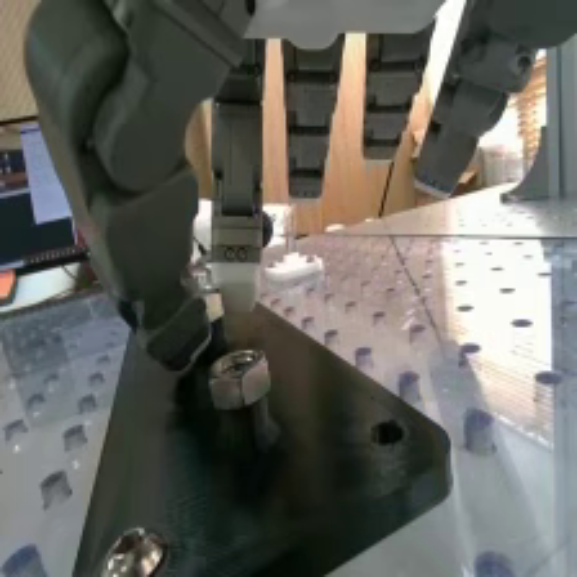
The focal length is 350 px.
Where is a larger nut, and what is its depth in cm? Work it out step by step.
Pixel: (240, 379)
Edge pixels: (209, 379), (269, 379)
Apparent size = 269 - 209 = 60 px
True size ≈ 1.3 cm
Depth = focal length × true size / apparent size = 350 × 1.3 / 60 = 7.6 cm
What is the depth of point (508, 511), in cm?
6.0
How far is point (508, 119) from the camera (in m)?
2.556
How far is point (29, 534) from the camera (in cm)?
8.1
